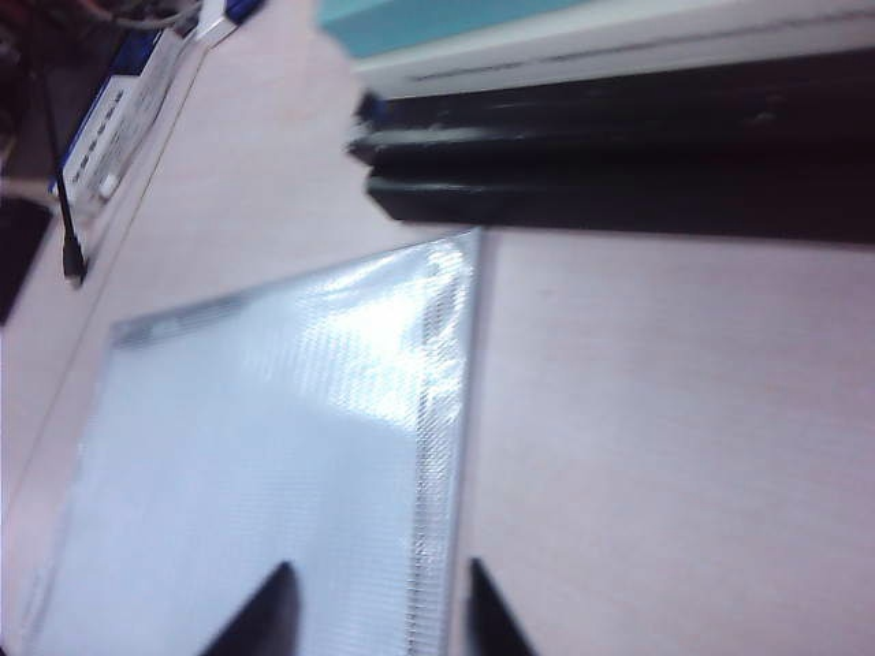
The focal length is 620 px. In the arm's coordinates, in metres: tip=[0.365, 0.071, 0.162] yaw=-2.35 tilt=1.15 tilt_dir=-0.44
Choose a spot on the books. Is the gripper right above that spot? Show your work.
Books: at (615, 152)
Going straight down, the gripper lands at: (671, 620)
Gap right in the image: about 0.016 m (as if seen from straight overhead; perspective puts the point's pixel left of the landing spot)
Gap up in the image: about 0.143 m
Image right, in the arm's axes = (cos(yaw), sin(yaw)) = (cos(-2.35), sin(-2.35)) = (-0.703, -0.711)
Image up, in the arm's axes = (-sin(yaw), cos(yaw)) = (0.711, -0.703)
Move = gap right * image right + gap up * image up = 0.016 * (-0.703, -0.711) + 0.143 * (0.711, -0.703) = (0.090, -0.112) m
New position = tip + move = (0.365, 0.071) + (0.090, -0.112) = (0.455, -0.041) m
Distance to move = sqrt(0.090^2 + (-0.112)^2) = 0.144 m
Lined up (within 0.02 m)? 0.144 >= 0.02, so no
